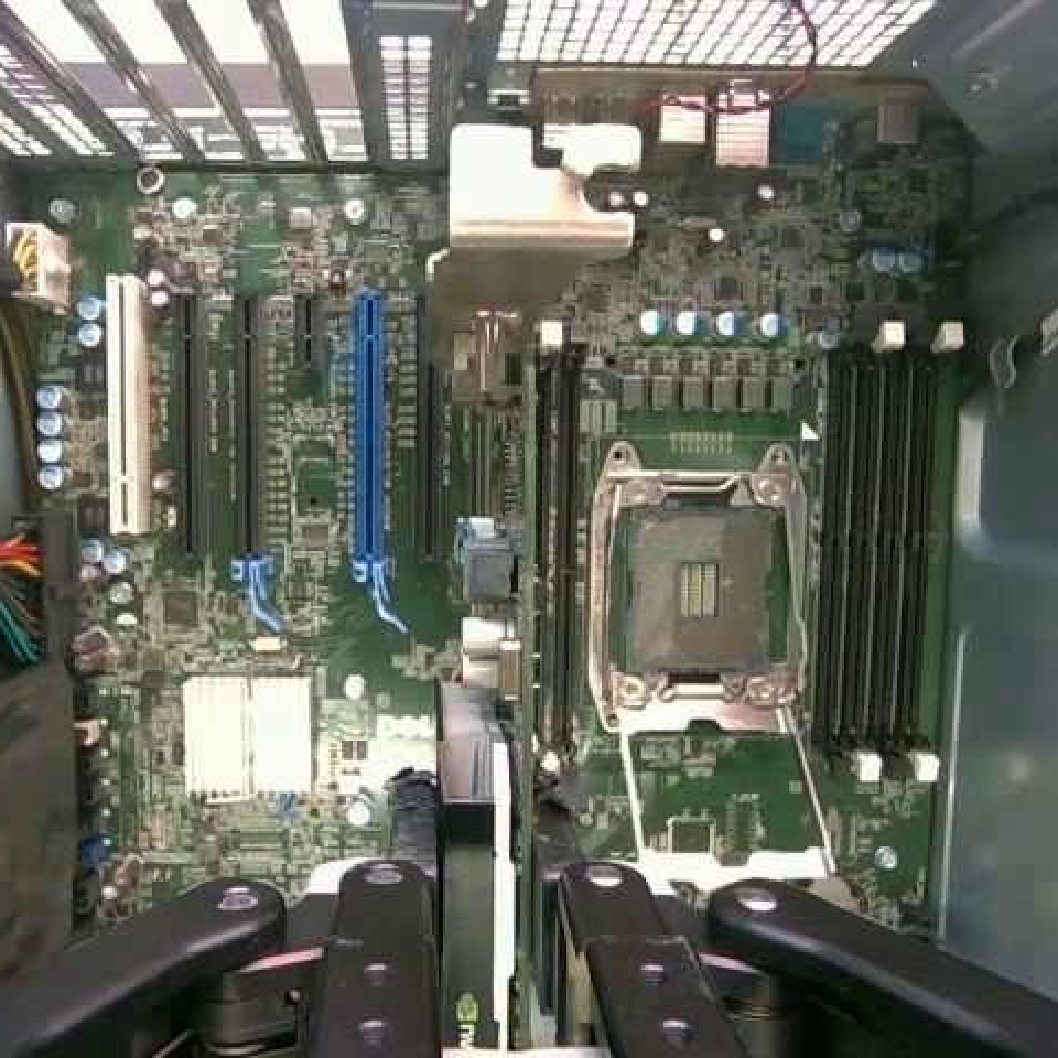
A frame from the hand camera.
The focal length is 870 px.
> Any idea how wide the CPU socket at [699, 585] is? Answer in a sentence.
The breadth of the CPU socket at [699, 585] is about 7.6 centimetres.
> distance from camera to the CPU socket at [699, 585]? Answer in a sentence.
The range from the camera to the CPU socket at [699, 585] is 30.6 centimetres.
